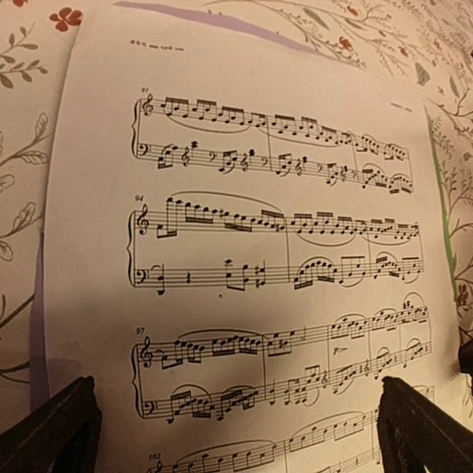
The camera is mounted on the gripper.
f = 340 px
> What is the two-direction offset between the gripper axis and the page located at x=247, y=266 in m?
Right by 0.003 meters, up by 0.020 meters
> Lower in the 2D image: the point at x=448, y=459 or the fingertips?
The point at x=448, y=459
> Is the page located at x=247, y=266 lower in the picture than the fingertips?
No
